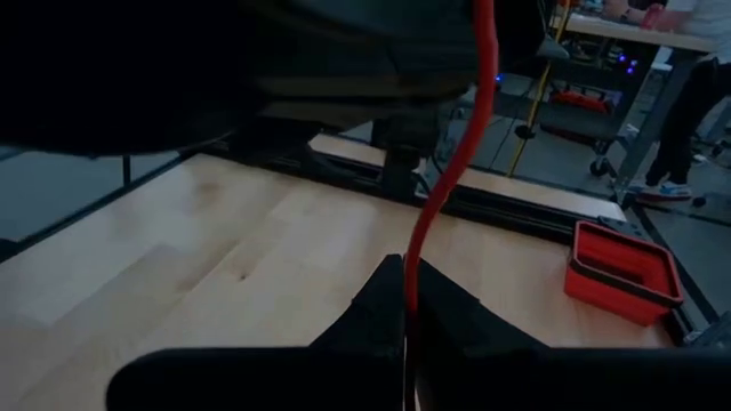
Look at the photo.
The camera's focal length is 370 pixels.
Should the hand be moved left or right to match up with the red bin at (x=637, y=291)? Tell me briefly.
Right, no doubt.
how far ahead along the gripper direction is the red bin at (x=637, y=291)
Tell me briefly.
24.6 cm ahead.
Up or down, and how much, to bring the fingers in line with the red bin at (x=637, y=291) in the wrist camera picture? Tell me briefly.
You need 17.1 cm down.
